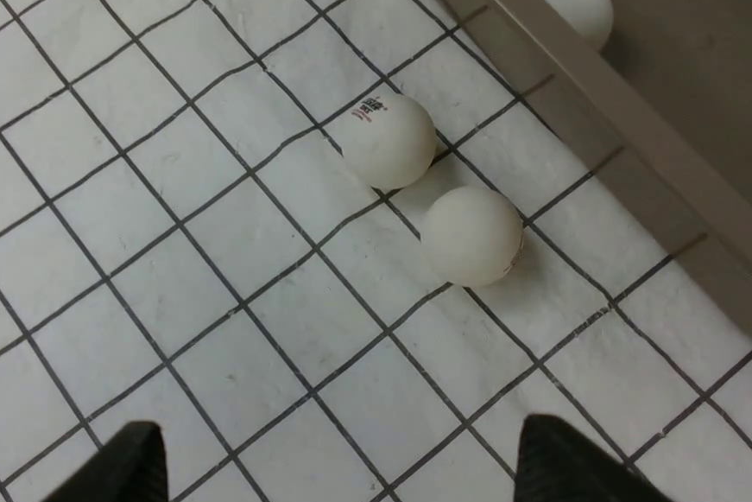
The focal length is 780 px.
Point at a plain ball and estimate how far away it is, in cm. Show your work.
Pixel: (470, 231)
Edges: (425, 221), (520, 253)
Apparent size = √((520 − 425)² + (253 − 221)²) = 100 px
Physical size ≈ 3.9 cm
Depth = focal length × physical size / apparent size = 780 × 3.9 / 100 = 30.4 cm
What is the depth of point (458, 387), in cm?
31.0
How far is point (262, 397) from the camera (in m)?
0.315
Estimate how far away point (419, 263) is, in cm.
33.1
